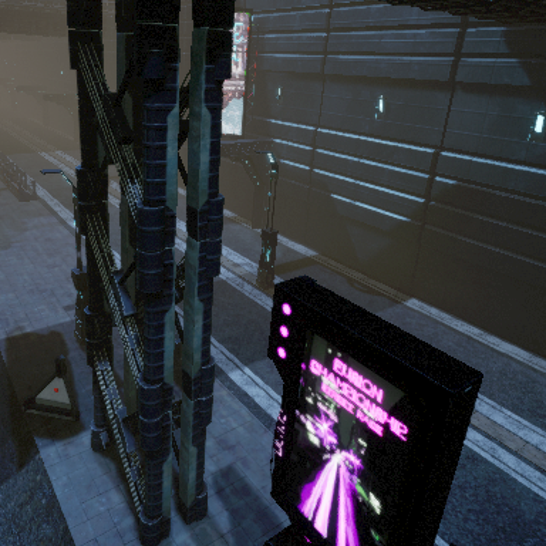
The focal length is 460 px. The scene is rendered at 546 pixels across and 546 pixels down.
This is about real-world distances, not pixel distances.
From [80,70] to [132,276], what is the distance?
4187 millimetres

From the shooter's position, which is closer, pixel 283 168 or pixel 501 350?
pixel 501 350

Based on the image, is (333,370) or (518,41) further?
(518,41)

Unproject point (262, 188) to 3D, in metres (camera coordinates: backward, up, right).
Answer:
(-24.35, 4.65, -0.68)

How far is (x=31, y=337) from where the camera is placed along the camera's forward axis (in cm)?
1404

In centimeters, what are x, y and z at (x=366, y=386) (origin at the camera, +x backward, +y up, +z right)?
(-517, -116, 94)

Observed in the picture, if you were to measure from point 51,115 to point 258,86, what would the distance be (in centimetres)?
4034

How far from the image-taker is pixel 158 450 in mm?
8011

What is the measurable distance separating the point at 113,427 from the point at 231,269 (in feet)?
37.8

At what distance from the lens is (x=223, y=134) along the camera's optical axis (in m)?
24.5

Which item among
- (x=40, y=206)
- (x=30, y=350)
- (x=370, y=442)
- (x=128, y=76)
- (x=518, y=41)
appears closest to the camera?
(x=370, y=442)

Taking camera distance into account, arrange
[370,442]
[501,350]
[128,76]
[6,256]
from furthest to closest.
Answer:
[6,256], [501,350], [128,76], [370,442]

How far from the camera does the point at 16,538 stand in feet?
31.1

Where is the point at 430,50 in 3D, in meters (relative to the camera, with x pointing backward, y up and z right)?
(-16.38, 7.99, 5.50)

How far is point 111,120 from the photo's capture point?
6.42 m

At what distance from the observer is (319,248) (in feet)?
75.5

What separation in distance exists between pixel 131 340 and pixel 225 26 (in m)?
5.18

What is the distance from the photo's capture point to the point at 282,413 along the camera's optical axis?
6.25 m

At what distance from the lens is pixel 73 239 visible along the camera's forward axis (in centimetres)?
2143

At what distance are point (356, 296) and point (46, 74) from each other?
51132 mm

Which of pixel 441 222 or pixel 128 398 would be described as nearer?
pixel 128 398

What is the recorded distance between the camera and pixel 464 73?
15.8 m

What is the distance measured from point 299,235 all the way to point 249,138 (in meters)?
6.12
